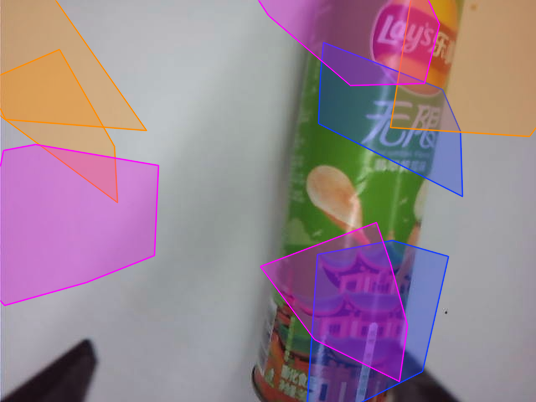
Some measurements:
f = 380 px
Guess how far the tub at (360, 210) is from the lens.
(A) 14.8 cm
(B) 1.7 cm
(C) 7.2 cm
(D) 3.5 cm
A
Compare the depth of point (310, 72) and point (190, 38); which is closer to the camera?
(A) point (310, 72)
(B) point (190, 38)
A
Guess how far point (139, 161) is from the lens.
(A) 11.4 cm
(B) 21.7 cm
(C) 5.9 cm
B
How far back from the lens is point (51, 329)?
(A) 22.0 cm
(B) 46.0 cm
A
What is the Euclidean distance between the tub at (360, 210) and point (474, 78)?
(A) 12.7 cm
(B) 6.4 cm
A
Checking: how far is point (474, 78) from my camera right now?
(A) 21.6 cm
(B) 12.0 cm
A
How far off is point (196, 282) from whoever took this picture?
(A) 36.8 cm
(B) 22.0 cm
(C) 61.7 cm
B
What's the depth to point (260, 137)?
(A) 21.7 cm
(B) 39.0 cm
A
